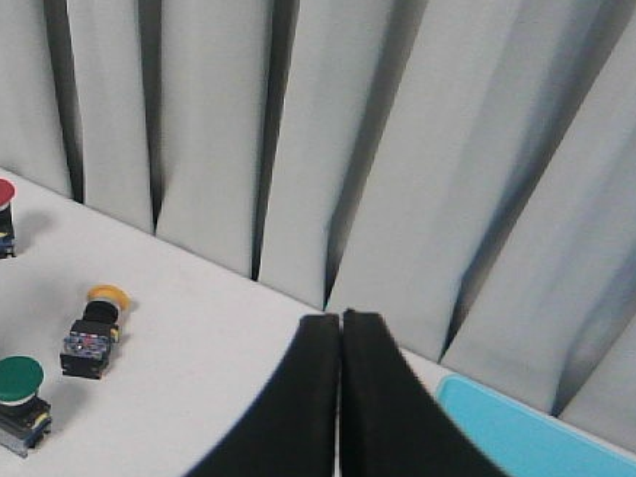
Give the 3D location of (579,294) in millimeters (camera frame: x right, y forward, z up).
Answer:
(219, 598, -46)

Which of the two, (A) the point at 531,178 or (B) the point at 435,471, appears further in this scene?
(A) the point at 531,178

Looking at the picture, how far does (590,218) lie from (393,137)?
16.0cm

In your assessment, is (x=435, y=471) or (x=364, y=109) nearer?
(x=435, y=471)

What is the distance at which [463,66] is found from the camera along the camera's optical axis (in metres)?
0.483

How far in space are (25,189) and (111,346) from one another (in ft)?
0.835

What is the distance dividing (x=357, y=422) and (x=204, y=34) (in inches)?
20.42

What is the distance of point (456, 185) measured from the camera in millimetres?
554

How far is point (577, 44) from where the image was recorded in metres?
0.488

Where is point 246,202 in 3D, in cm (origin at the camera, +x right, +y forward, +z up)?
(-6.8, 68.7, 3.4)

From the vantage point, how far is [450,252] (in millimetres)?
607

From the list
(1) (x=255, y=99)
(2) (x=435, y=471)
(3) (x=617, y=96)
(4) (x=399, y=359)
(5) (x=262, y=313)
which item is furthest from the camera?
(5) (x=262, y=313)

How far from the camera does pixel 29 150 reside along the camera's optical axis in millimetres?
769

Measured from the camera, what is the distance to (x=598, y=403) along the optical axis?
0.660m

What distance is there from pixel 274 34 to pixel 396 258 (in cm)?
22.0

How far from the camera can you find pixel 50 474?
56.7 cm

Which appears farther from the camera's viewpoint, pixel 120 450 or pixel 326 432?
pixel 120 450

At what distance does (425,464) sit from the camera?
73 millimetres

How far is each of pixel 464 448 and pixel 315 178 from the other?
1.785 ft

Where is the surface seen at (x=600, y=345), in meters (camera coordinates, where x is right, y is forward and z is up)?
(0.253, 0.646, -0.095)

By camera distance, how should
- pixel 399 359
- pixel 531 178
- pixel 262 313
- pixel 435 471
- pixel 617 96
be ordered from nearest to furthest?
1. pixel 435 471
2. pixel 399 359
3. pixel 617 96
4. pixel 531 178
5. pixel 262 313

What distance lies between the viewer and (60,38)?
0.677m

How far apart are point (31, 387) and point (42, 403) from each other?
0.036 metres
